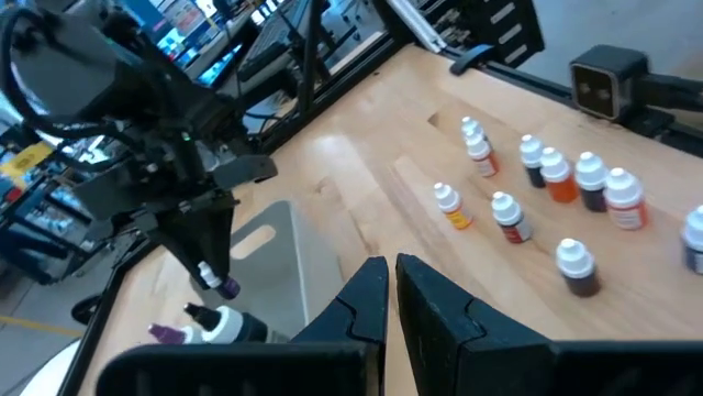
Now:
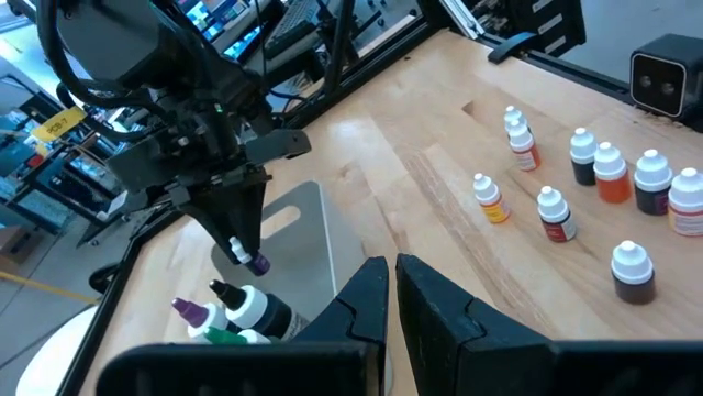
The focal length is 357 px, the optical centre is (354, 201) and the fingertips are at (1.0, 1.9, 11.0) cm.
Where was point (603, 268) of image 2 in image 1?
[555, 265]
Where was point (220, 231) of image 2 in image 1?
[189, 257]
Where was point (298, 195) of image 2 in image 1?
[270, 215]
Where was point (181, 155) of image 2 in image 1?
[150, 182]
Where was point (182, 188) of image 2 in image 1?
[150, 215]
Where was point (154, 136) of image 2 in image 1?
[123, 165]
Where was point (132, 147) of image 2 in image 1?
[97, 177]
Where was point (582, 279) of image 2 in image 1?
[538, 277]
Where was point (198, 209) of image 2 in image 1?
[166, 236]
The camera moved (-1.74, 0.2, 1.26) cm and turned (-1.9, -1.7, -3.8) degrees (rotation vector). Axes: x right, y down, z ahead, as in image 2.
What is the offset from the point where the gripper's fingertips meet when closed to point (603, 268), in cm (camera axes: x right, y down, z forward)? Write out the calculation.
Match in image 1: (555, 265)
Lens distortion: small
With the camera's turn undone = (555, 265) rotated by (1.9, 1.7, 3.8) degrees = (564, 267)
Shift in x = 564 − 603 = -39 px
Pixels from centre = 564 − 354 = 210 px
Depth = (focal length × move right − pixels from centre × move ahead) ÷ shift = (357 × (-1.74) − 210 × 1.26) ÷ (-39) = (-621.18 − 264.6) ÷ (-39) = -885.78 ÷ (-39) = 22.7 cm
Right of the camera ≈ 16.0 cm
Down from the camera ≈ 4.3 cm
From the fingertips = (right, down, depth) − fingertips = (16.0, 4.3, 22.7) − (1.0, 1.9, 11.0) = (15.0, 2.4, 11.7) cm
If I closed now, would that point be between the fingertips? no
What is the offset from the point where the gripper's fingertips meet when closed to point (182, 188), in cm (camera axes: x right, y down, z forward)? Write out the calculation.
Match in image 1: (150, 215)
Lens distortion: small, but the parallax is too slight for a reliable depth
Depth by eye ≈ 29.8 cm
Right of the camera = (x − centre x) × depth ÷ focal length = (182 − 354) × 29.8 ÷ 357 = -14.4 cm
Down from the camera = (y − centre y) × depth ÷ focal length = (188 − 201) × 29.8 ÷ 357 = -1.1 cm
From the fingertips = (right, down, depth) − fingertips = (-14.4, -1.1, 29.8) − (1.0, 1.9, 11.0) = (-15.4, -3.0, 18.8) cm
If I closed now, would that point be between the fingertips? no
